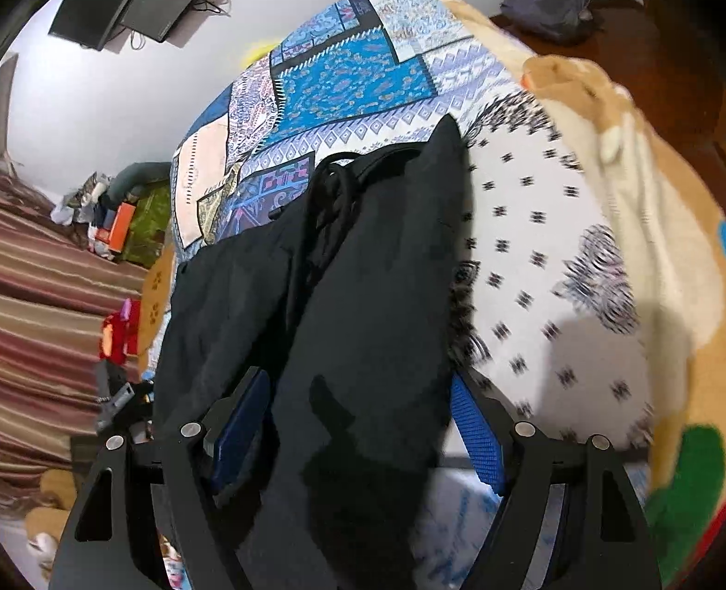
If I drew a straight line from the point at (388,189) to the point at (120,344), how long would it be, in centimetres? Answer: 139.2 cm
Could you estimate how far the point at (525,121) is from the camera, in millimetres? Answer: 125 mm
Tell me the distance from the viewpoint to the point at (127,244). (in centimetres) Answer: 122.9 cm
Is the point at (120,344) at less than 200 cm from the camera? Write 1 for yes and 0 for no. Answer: 1
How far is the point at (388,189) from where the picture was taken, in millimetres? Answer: 186 mm
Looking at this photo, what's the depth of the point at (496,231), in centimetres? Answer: 12.2 cm
